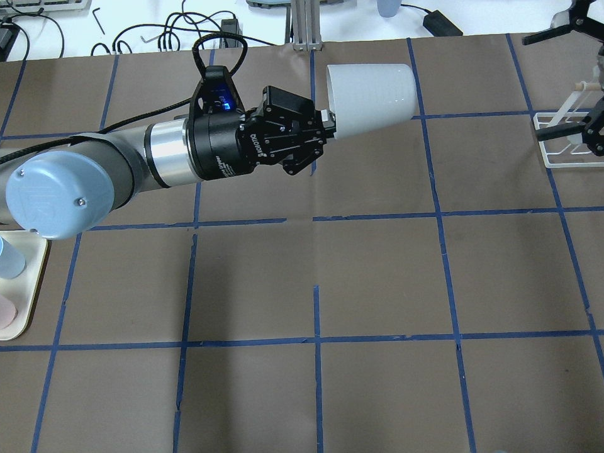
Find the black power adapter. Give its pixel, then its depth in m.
(437, 23), 1.155 m
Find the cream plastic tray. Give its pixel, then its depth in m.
(22, 290), 0.852 m
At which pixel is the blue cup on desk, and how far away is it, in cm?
(387, 8), 117.9 cm
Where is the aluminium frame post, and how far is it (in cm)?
(306, 24), 99.7 cm
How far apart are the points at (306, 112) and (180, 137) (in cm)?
14.0
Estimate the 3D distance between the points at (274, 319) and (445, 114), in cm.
57.9
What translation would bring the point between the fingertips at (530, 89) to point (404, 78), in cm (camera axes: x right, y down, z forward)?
-12.3, -1.1, 0.1
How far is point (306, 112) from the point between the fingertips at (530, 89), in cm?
22.1
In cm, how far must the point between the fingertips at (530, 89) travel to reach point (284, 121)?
24.8
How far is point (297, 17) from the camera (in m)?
0.98
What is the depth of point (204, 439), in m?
0.73
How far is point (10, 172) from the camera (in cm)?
39.8
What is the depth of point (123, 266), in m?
0.86
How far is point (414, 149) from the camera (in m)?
0.94
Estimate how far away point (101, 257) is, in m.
0.87
